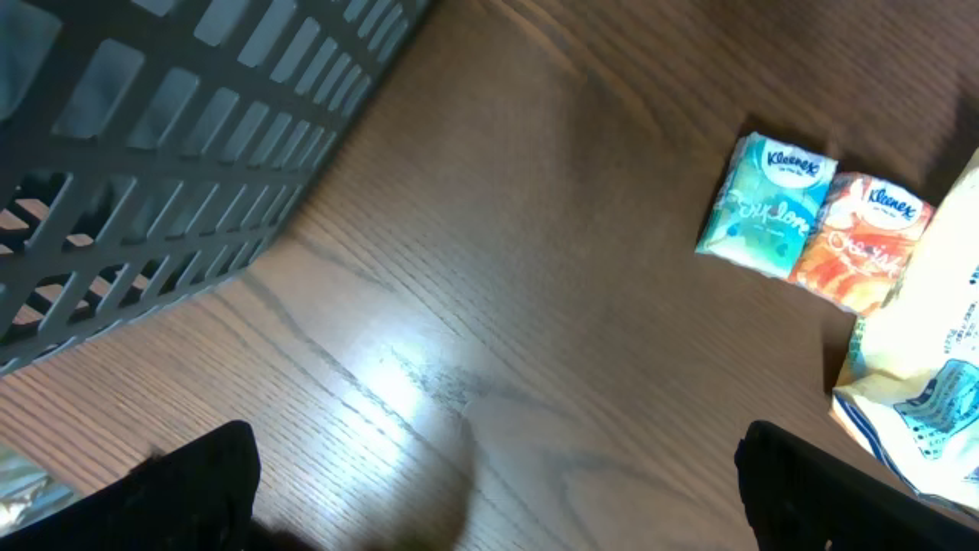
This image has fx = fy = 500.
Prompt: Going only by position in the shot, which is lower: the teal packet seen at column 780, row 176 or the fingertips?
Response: The fingertips are lower in the shot.

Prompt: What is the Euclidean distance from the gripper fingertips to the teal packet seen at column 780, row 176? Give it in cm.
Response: Close to 26.5 centimeters.

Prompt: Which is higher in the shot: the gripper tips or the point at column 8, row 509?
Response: The gripper tips are higher in the shot.

